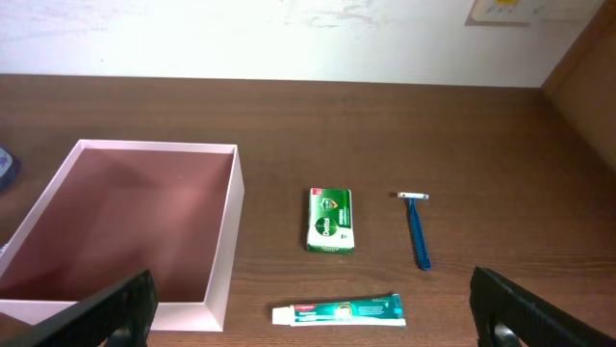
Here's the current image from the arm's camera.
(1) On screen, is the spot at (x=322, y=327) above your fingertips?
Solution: No.
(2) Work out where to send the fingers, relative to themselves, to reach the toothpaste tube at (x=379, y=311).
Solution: Estimate: 8.1 centimetres right, 21.1 centimetres down and 17.7 centimetres forward.
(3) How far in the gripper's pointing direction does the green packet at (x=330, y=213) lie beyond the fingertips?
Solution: 27.5 centimetres in the pointing direction.
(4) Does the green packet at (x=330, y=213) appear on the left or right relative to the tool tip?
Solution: Hmm, right.
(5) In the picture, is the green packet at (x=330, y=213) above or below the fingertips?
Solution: In the picture, the green packet at (x=330, y=213) is above the fingertips.
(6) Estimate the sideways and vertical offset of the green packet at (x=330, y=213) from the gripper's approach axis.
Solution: To line the gripper up with the green packet at (x=330, y=213) in its own frame, it should move 3.1 centimetres right and 14.5 centimetres down.
